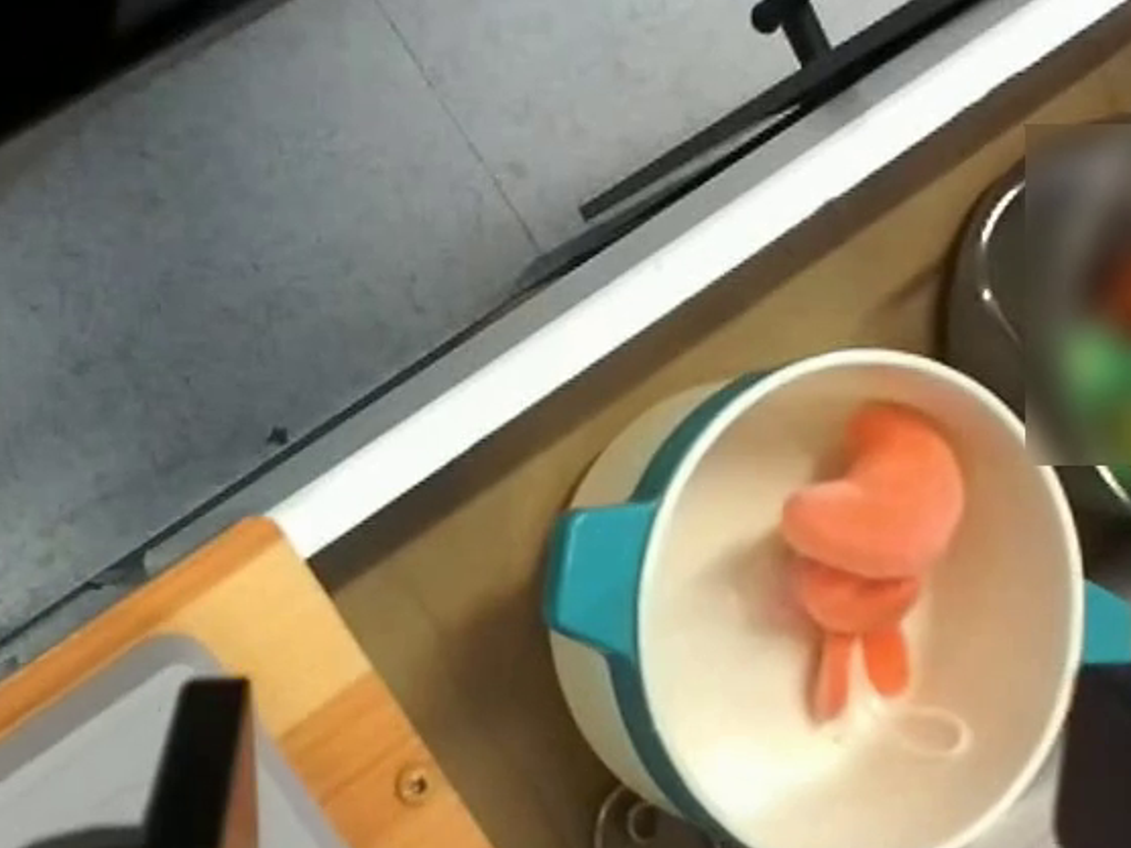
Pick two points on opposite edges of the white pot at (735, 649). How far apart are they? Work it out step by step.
True span ≈ 13.8 cm
Edges: (561, 686), (1079, 563)
Apparent span = √((1079 - 561)² + (686 - 563)²) = 532 px
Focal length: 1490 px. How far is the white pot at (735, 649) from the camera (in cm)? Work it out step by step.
Distance = focal length × true span / apparent span = 1490 × 13.8 / 532 = 38.7 cm
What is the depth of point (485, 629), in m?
0.384
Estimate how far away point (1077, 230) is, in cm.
39.6
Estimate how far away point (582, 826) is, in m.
0.393
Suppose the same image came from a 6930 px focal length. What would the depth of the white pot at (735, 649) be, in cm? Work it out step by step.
Distance = focal length × true span / apparent span = 6930 × 13.8 / 532 = 179.8 cm
